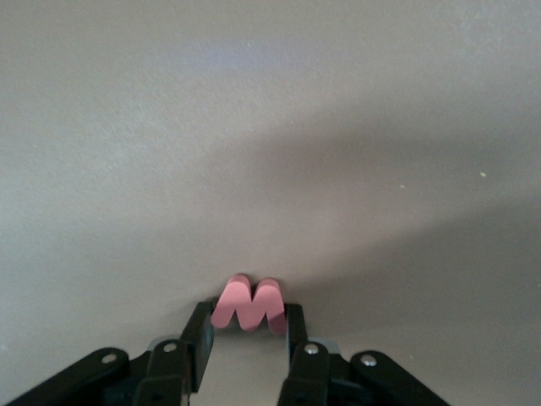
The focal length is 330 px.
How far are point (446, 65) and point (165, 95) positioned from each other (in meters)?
0.118

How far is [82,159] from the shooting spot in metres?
0.152

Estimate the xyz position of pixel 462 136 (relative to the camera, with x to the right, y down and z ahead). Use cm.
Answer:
(8.0, -2.8, 13.6)

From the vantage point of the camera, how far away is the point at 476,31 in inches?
5.04

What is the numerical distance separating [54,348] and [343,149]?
18.2 cm

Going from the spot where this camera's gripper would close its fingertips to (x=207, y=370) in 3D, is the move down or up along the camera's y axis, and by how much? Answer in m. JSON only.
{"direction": "down", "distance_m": 0.026}

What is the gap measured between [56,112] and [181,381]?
131 mm

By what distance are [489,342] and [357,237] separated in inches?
3.18

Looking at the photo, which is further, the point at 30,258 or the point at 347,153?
the point at 30,258

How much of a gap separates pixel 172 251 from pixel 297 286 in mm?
62

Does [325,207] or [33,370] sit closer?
[325,207]

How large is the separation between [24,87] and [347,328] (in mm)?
187

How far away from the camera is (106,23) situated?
0.456ft

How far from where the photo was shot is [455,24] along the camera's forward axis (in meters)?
0.128

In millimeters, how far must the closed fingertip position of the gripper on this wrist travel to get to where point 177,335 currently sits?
38

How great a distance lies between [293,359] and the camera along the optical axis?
112 mm

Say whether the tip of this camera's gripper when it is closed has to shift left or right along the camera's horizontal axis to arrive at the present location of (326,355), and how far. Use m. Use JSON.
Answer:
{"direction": "right", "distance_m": 0.030}

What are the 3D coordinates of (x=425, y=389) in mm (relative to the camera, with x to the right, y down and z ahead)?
(45, 54, 95)

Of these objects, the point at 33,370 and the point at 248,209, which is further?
the point at 33,370

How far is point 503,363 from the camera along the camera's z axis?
0.505 feet

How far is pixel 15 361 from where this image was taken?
17.8 cm

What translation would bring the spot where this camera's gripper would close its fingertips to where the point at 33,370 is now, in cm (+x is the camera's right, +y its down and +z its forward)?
(-12.0, 3.1, 1.4)

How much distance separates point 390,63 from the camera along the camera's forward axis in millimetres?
133

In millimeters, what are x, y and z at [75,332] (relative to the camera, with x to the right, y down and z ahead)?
(-104, 68, 171)

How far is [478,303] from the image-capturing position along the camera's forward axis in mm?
149
